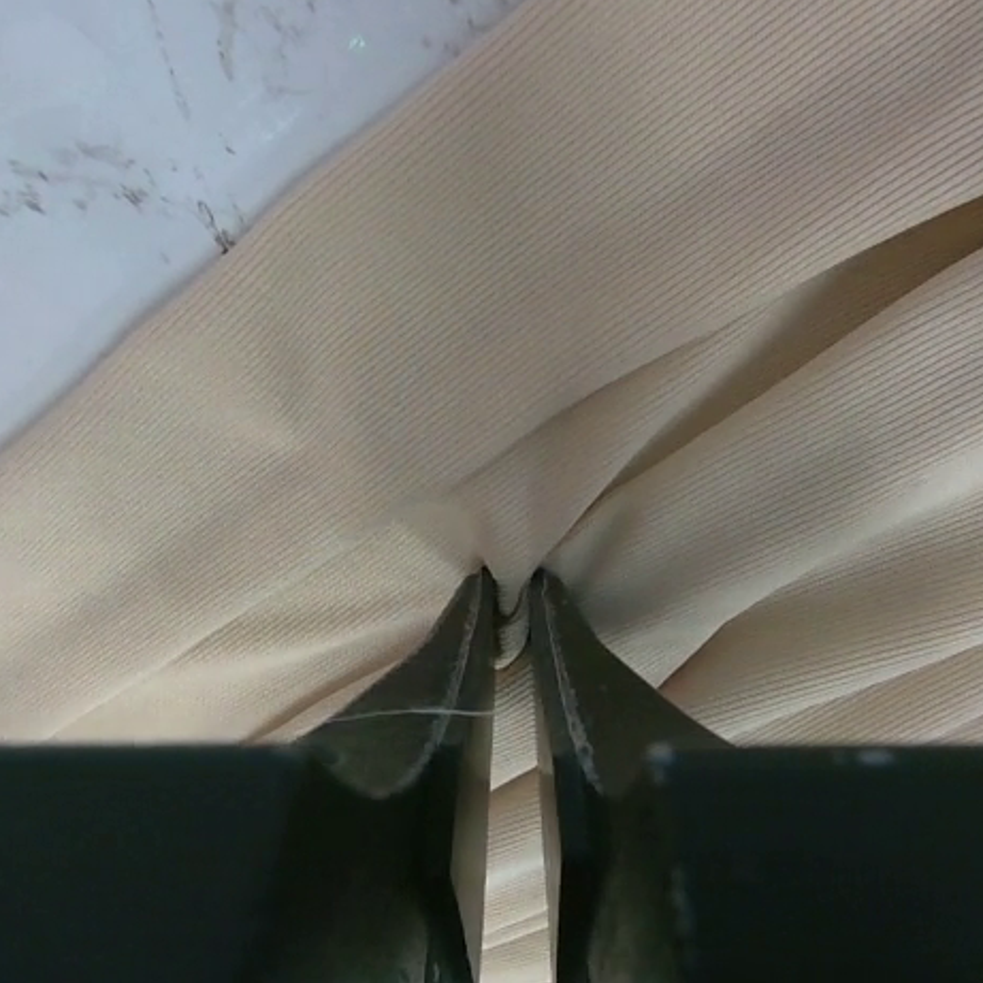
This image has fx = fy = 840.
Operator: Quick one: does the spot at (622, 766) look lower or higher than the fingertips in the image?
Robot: Lower.
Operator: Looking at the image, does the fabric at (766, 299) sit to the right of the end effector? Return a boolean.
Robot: True
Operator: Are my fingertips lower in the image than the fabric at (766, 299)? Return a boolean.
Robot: True.
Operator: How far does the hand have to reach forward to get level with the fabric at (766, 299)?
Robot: 0.8 centimetres.
